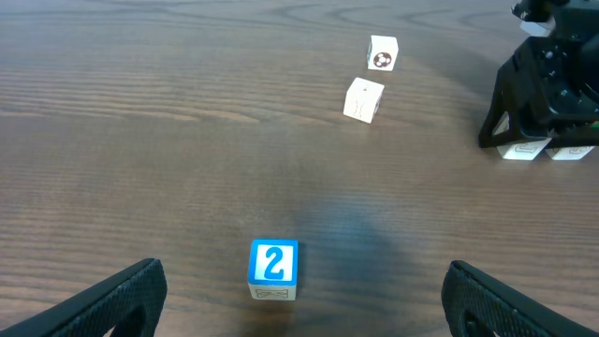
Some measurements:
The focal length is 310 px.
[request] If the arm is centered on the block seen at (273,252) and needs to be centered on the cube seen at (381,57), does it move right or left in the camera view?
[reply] right
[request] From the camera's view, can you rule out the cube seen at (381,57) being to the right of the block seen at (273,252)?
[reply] no
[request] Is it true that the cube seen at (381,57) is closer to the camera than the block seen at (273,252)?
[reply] no
